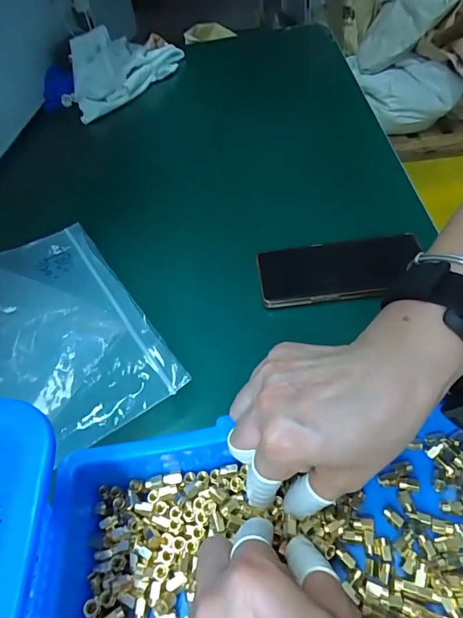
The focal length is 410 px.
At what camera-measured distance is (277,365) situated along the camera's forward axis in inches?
8.92

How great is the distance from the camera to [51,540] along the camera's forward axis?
0.748 ft

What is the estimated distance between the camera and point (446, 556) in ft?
0.761

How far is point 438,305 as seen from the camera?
207 mm

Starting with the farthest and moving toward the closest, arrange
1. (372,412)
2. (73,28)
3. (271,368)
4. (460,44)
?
(460,44), (73,28), (271,368), (372,412)

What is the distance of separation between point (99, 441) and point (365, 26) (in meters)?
2.398

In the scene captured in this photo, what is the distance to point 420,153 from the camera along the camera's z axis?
6.453 ft

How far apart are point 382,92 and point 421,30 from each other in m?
0.245

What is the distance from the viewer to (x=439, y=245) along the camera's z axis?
25.3 centimetres

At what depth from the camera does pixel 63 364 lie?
0.352 m

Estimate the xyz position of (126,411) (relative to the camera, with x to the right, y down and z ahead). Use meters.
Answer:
(-0.077, 0.075, 0.302)

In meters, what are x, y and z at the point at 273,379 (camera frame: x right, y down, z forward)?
(0.022, 0.038, 0.220)

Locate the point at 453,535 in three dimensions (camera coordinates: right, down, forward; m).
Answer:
(0.128, 0.130, 0.237)

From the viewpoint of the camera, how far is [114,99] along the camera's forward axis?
78.3 centimetres

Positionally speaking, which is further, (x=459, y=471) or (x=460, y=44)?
(x=460, y=44)

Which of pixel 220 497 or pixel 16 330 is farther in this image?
pixel 16 330

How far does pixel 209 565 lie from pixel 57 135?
78.9 cm

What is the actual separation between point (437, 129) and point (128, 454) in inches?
85.33

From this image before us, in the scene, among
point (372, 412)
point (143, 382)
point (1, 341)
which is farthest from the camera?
point (1, 341)

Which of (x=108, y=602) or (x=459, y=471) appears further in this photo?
(x=459, y=471)

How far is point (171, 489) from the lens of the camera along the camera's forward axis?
10.47 inches

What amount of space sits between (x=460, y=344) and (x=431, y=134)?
2095 mm

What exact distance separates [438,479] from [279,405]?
0.427 ft
